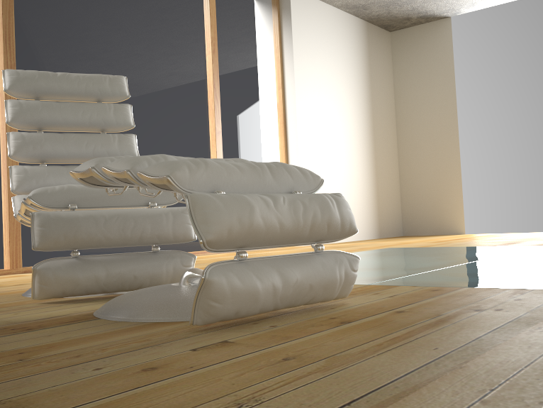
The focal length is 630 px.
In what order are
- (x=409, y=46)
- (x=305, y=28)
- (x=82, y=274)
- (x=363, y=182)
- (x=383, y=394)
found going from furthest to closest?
(x=409, y=46)
(x=363, y=182)
(x=305, y=28)
(x=82, y=274)
(x=383, y=394)

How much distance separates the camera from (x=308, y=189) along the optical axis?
176 cm

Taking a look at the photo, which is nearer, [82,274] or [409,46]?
[82,274]

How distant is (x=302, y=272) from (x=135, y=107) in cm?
326

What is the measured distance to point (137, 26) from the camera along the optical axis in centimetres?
456

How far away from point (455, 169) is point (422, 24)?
5.72 feet

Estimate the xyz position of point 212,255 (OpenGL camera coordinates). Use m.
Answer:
(-0.47, -0.40, -4.93)

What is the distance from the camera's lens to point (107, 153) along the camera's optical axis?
2753 millimetres

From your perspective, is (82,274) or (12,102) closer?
(82,274)

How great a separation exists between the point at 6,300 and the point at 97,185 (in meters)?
0.73

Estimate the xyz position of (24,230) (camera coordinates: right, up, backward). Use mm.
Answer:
(-1494, -159, -3724)

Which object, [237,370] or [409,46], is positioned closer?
[237,370]

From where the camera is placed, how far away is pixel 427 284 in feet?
6.88

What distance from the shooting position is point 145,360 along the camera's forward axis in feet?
3.54

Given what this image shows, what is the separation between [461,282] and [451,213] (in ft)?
17.2

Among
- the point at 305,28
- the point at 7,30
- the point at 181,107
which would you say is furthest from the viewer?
the point at 305,28

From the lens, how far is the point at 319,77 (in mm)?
6260

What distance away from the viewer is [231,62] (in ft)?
17.7

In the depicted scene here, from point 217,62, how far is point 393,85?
305 centimetres

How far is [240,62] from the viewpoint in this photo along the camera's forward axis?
5507 millimetres

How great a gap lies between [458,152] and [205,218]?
6.25 meters

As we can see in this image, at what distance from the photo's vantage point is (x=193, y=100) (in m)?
5.00

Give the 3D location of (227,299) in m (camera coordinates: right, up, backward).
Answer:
(-0.09, -0.20, -1.36)
